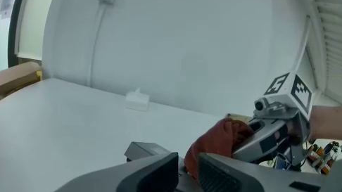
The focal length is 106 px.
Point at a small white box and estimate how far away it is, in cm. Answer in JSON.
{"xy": [136, 99], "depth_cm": 42.4}
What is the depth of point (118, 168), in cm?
6.6
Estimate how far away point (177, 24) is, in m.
0.481
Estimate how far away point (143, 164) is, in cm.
7.8
